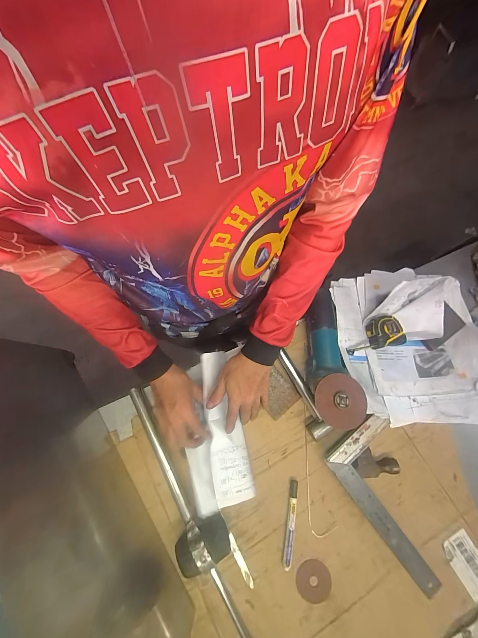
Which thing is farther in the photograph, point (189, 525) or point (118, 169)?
point (189, 525)

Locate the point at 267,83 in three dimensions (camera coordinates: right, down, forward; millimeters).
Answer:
(16, -133, 140)

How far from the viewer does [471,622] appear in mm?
437

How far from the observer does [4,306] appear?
1.412 metres

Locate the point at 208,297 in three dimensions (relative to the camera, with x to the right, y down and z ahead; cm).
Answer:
(-3.9, -2.7, 30.9)

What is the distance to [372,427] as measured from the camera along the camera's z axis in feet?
1.605

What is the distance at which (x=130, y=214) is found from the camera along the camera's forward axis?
0.180 metres

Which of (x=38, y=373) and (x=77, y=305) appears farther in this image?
(x=38, y=373)

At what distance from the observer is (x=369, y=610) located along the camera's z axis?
0.440 m

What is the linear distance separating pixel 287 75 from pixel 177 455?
55.8 centimetres

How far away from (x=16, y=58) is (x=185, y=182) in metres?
0.089

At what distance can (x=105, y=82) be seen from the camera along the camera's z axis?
122 mm

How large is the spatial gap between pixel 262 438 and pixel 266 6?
56.4 centimetres

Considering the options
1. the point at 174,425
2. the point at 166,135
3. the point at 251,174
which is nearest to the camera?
the point at 166,135

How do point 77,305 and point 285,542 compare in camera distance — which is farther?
point 285,542

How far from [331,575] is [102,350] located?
165.4 cm

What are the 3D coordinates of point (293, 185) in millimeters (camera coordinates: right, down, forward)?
(46, -113, 209)

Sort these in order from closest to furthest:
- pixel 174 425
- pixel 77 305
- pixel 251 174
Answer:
pixel 251 174
pixel 77 305
pixel 174 425

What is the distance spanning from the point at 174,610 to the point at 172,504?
162 millimetres

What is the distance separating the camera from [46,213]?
0.592 ft

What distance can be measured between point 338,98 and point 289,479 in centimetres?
57.2

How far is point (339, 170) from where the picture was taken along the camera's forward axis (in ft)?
0.881

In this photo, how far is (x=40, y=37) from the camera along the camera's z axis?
0.106m
